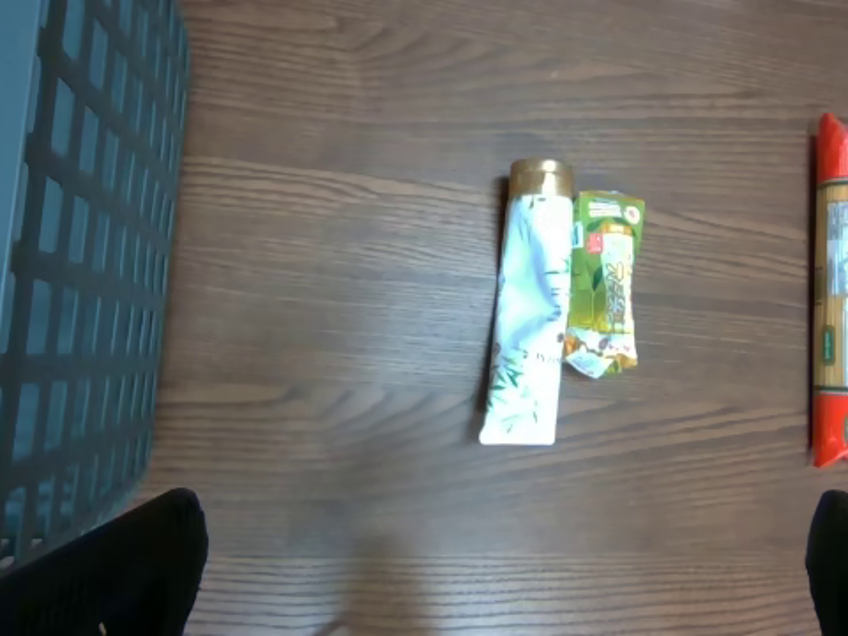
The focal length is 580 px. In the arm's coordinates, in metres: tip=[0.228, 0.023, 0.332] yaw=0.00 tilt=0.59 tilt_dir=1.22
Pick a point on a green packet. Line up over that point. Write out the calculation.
Green packet: at (606, 211)
Spot straight below the gripper: (391, 403)
Error right in the image ≈ 0.153 m
Error up in the image ≈ 0.147 m
Image right, in the arm's axes = (cos(yaw), sin(yaw)) = (cos(0.00), sin(0.00)) = (1.000, 0.000)
Image up, in the arm's axes = (-sin(yaw), cos(yaw)) = (0.000, 1.000)
Move = error right · image right + error up · image up = 0.153 · (1.000, 0.000) + 0.147 · (0.000, 1.000) = (0.153, 0.147) m
Target = tip + move = (0.228, 0.023) + (0.153, 0.147) = (0.381, 0.170) m
Distance to move = √(0.153² + 0.147²) = 0.212 m
Already lined up (within 0.02 m)? 0.212 ≥ 0.02, so no
